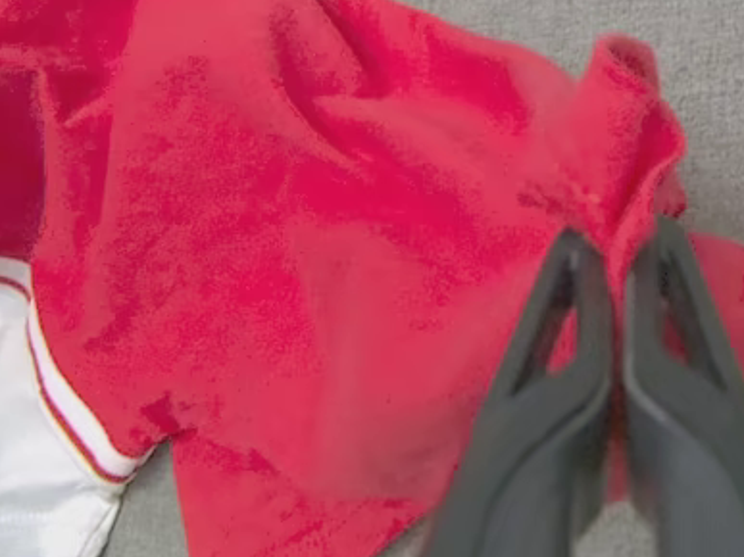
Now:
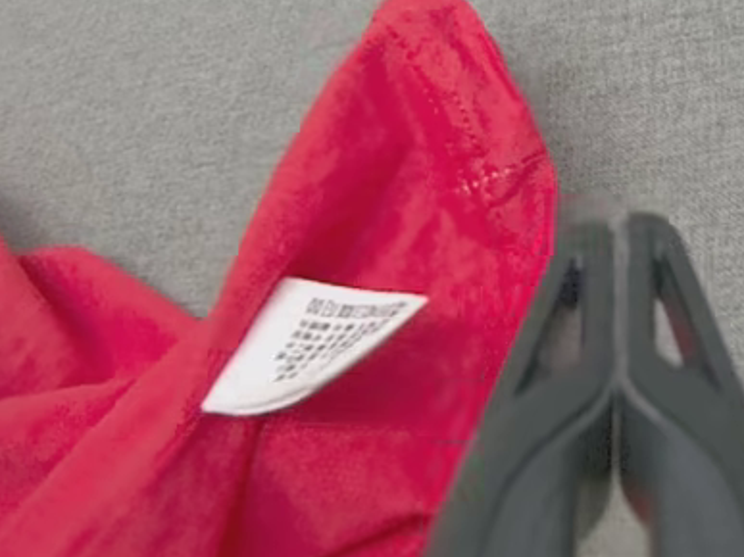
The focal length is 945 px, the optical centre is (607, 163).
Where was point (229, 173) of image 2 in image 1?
out of view
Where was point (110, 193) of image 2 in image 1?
out of view
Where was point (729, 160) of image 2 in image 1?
out of view
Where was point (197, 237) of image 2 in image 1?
out of view
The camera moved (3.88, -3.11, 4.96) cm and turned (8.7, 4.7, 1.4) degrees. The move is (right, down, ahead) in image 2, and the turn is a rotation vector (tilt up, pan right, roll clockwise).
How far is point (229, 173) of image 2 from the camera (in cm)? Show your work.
Match in image 1: out of view, so can't triangulate
Depth ≈ 24.3 cm
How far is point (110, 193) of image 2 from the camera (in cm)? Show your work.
Match in image 1: out of view, so can't triangulate
Depth ≈ 26.2 cm
